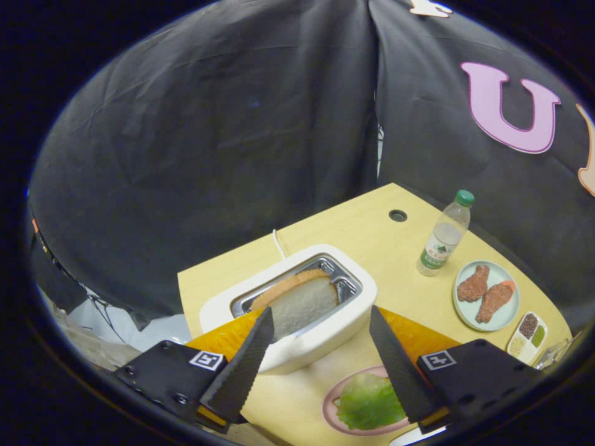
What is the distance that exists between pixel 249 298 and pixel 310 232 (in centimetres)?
33.1

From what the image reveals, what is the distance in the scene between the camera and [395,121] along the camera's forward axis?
0.57 meters

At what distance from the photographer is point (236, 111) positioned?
48.6 cm

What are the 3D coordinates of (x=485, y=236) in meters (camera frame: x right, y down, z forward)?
(0.597, 0.045, 0.442)

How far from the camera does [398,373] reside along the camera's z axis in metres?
0.06

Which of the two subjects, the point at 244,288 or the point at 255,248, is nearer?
the point at 244,288

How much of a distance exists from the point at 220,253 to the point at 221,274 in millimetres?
360

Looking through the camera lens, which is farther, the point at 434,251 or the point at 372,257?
the point at 372,257

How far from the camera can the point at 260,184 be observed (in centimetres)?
67.3

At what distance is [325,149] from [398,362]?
71.6 centimetres

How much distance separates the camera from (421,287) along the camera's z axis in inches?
13.90

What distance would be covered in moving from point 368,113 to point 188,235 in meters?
0.82

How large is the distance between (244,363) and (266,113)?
640mm

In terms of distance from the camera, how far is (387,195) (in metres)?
0.63

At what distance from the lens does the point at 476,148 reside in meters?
0.36

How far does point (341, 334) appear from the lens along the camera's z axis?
0.642 ft

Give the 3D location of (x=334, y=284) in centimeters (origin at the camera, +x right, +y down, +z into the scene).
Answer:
(4.2, 8.1, 22.2)

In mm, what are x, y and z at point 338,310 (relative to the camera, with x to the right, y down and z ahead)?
(40, 106, 193)

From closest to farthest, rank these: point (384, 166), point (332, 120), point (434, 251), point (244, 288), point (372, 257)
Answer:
point (244, 288)
point (434, 251)
point (372, 257)
point (332, 120)
point (384, 166)

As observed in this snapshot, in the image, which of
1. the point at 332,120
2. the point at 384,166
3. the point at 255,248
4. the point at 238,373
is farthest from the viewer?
the point at 384,166

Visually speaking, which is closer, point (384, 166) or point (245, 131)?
point (245, 131)

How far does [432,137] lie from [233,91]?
2.024ft

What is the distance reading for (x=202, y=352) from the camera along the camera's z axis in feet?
0.22
